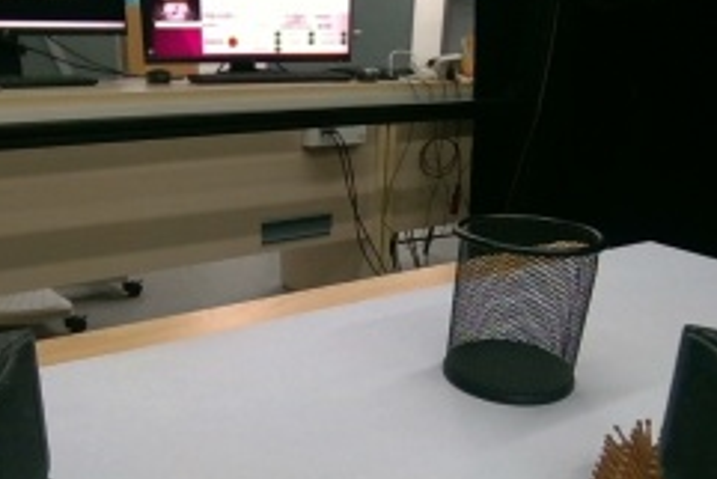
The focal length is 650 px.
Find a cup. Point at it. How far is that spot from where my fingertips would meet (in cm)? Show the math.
Where the fingertips would meet: at (338, 355), depth ~ 11.4 cm
Cup: at (525, 275), depth ~ 36.6 cm
Forward = object depth - fingertip depth = 36.6 - 11.4 = 25.2 cm
Right of the fingertips ~ 12.8 cm
Down from the fingertips ~ -2.9 cm
Total distance = sqrt(forward**2 + right**2 + down**2) = sqrt(25.2**2 + 12.8**2 + (-2.9)**2) = 28.4 cm
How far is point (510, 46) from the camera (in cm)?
137.3
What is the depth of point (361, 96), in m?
1.538
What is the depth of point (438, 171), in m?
1.810
